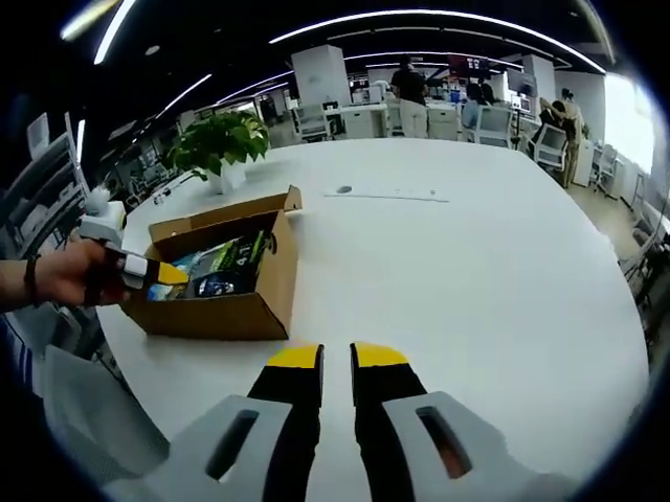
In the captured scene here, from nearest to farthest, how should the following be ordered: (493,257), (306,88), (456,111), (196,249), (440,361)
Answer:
(440,361) → (493,257) → (196,249) → (456,111) → (306,88)

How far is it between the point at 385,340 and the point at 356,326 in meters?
0.039

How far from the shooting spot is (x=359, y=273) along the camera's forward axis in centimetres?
31.1

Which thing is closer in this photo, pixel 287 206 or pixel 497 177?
pixel 287 206

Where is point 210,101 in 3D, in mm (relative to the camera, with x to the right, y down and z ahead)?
(-3503, -4068, 4440)

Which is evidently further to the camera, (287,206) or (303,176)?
(303,176)

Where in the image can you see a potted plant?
(222, 146)

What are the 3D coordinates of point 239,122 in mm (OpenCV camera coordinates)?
(-322, -413, 598)

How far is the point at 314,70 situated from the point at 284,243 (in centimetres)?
571.2

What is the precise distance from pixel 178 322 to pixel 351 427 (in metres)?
0.250

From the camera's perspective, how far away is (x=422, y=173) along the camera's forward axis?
548 millimetres

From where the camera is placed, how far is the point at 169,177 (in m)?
3.987

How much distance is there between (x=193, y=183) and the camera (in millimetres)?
1020

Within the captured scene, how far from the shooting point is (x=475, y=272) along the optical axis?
26.9cm

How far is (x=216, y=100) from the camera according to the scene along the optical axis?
14.733 ft

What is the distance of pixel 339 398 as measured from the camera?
18.1cm

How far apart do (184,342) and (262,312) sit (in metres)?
0.177

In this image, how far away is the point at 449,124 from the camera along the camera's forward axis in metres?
2.190
